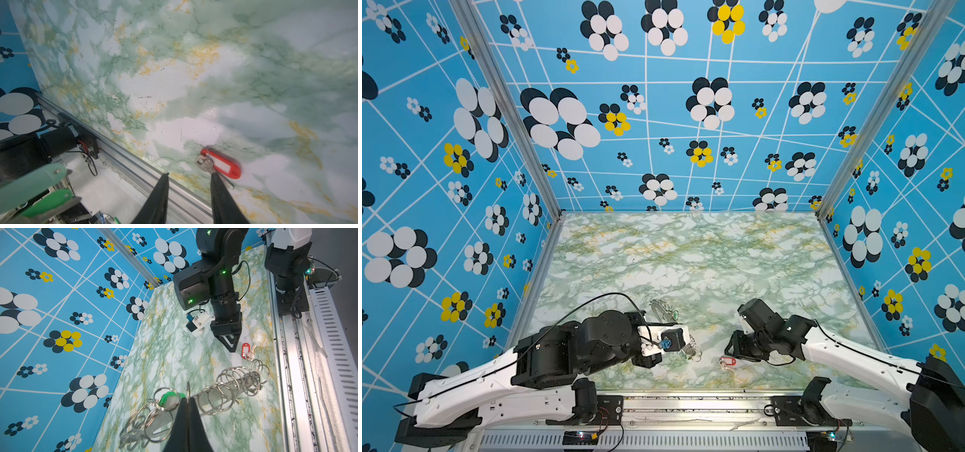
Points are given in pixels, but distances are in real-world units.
the spot at (154, 125) ↔ the spot at (102, 19) distance:
15.7 cm
the spot at (287, 25) ↔ the marble table at (193, 126) distance:
11.5 cm
the spot at (119, 122) ↔ the spot at (206, 192) distance:
18.4 cm
the spot at (284, 209) ↔ the spot at (243, 113) distance:
10.1 cm
camera range to the marble table at (193, 126):
15.0 cm
lens-to-spot at (284, 209) distance:
12.5 cm
viewer distance to the spot at (154, 125):
18.5 cm
the spot at (206, 192) distance from lens:
17.3 cm
